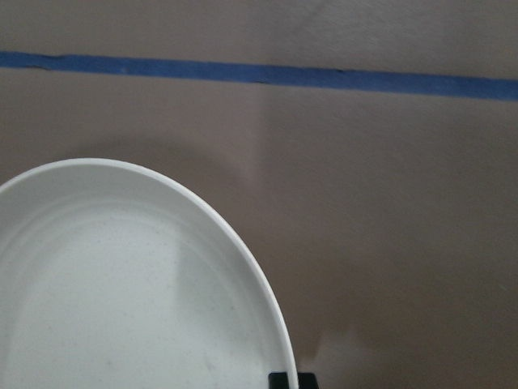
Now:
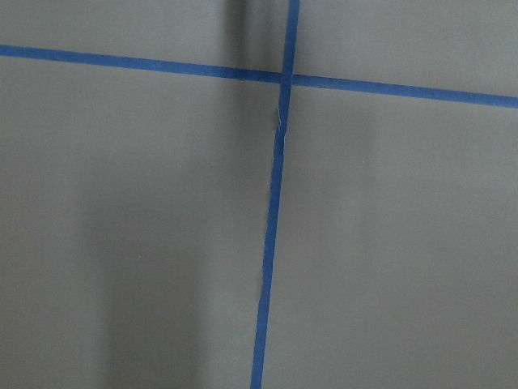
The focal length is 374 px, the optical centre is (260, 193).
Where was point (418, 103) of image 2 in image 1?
out of view
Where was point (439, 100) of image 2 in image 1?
out of view
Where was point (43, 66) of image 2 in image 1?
[237, 95]
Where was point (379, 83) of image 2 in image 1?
out of view
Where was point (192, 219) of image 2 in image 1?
out of view
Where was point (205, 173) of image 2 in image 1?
out of view
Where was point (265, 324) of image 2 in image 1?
out of view
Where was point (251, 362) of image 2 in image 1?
out of view
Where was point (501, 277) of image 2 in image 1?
out of view
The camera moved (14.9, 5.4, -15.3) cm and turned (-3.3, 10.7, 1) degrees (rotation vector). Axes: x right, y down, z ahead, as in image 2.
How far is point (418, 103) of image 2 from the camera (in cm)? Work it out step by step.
Same point in image 1: out of view, so can't triangulate
Depth ≈ 34.8 cm
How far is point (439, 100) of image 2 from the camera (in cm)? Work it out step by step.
Same point in image 1: out of view, so can't triangulate
Depth ≈ 34.8 cm
